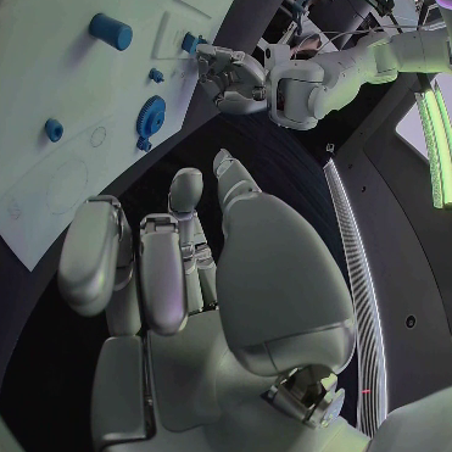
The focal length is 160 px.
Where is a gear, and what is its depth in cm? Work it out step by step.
Pixel: (151, 117)
Edge pixels: (137, 146), (161, 97)
Size in the image = √((161 - 137)² + (146 - 97)²) = 55 px
True size ≈ 8.0 cm
Depth = focal length × true size / size in the image = 160 × 8.0 / 55 = 23.3 cm
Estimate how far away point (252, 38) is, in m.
0.469
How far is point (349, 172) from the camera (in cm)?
228.4
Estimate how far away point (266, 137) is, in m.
1.745
